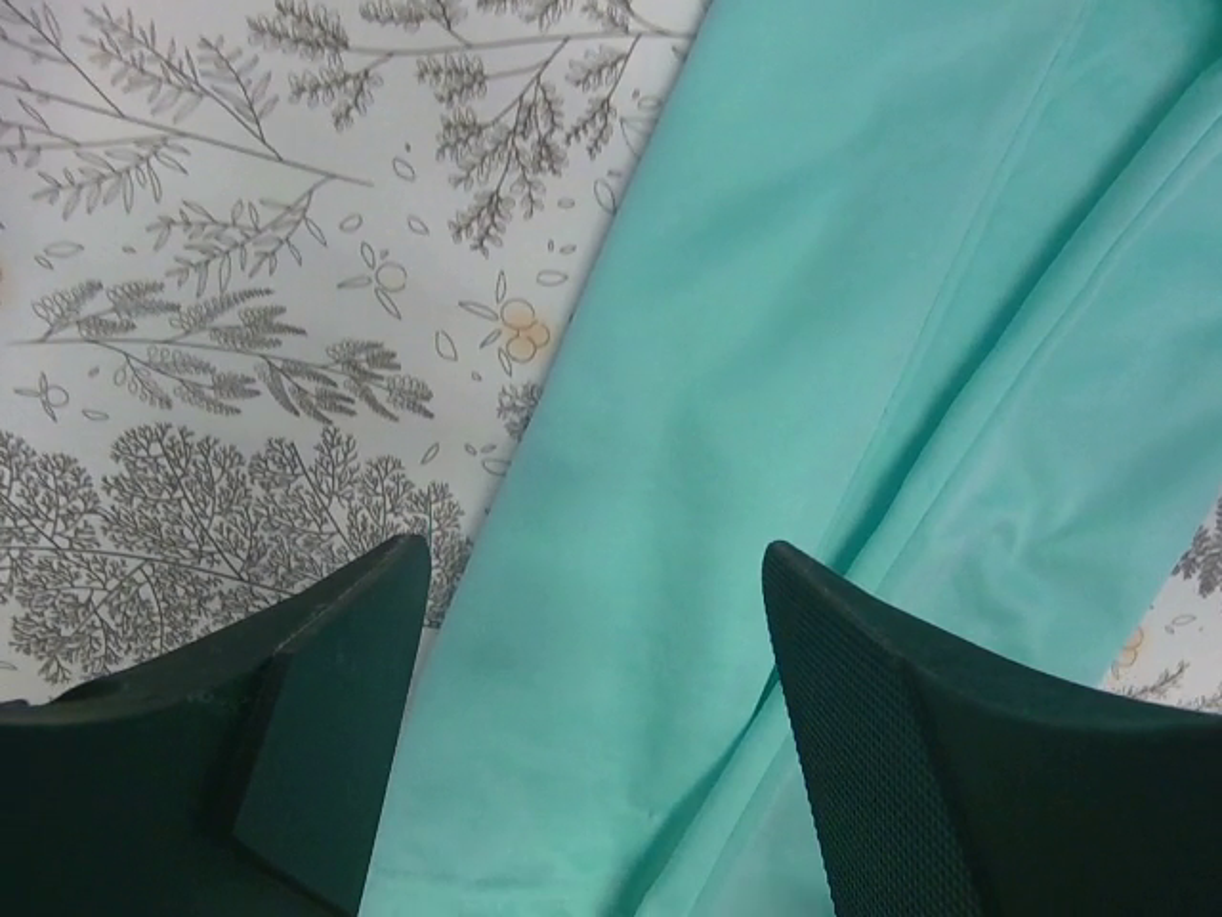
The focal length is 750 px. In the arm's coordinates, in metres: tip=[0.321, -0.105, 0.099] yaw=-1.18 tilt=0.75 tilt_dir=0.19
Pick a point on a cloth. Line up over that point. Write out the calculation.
Cloth: pixel (898, 329)
Where the gripper would land: (543, 485)
Offset right in the picture ~ 0.111 m
Offset up in the picture ~ 0.048 m
Picture right, in the arm's axes = (cos(yaw), sin(yaw)) = (cos(-1.18), sin(-1.18)) = (0.381, -0.925)
Picture up, in the arm's axes = (-sin(yaw), cos(yaw)) = (0.925, 0.381)
Move = offset right * picture right + offset up * picture up = 0.111 * (0.381, -0.925) + 0.048 * (0.925, 0.381) = (0.087, -0.084) m
Goal = tip + move = (0.321, -0.105) + (0.087, -0.084) = (0.408, -0.189) m
Distance to move = sqrt(0.087**2 + (-0.084)**2) = 0.121 m
Lined up before the move (within 0.02 m)? 0.121 >= 0.02, so no
